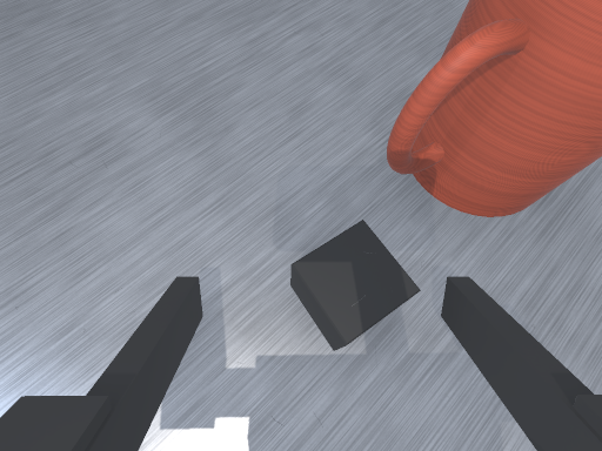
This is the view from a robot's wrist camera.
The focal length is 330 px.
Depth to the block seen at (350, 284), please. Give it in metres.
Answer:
Approx. 0.122 metres
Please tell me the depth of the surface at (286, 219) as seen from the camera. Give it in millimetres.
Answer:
Approx. 172 millimetres
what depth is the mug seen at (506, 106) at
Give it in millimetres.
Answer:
Approx. 120 millimetres
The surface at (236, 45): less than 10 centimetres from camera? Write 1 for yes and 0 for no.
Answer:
0
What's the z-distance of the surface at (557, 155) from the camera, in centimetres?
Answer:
Approx. 12.7 centimetres
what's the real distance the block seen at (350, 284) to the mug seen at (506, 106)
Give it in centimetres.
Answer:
Approx. 8.8 centimetres
